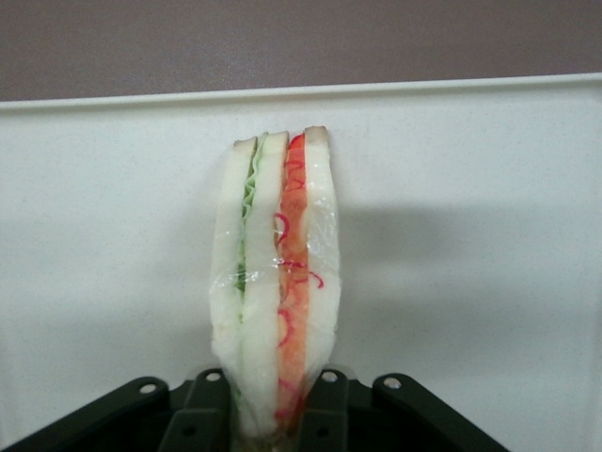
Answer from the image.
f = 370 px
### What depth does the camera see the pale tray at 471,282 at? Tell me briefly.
Close to 8.0 inches.

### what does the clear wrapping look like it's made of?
It looks like thin, clear plastic film.

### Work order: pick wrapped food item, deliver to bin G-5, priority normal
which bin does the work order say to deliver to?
The work order says to deliver to bin G-5.

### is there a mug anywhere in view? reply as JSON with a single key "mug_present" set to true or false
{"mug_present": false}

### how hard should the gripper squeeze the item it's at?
Lightly, it's soft and squashes easily

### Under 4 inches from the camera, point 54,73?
no

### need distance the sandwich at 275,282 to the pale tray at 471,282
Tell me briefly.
That's roughly 5.1 inches.

